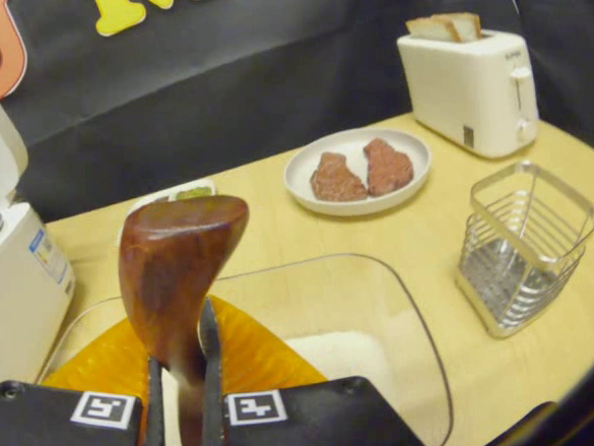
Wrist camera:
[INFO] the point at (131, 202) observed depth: 59 centimetres
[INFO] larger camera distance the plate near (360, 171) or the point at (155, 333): The plate near (360, 171)
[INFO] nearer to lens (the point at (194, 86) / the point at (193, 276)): The point at (193, 276)
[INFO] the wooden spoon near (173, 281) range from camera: 8 centimetres
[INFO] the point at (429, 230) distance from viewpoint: 36 centimetres
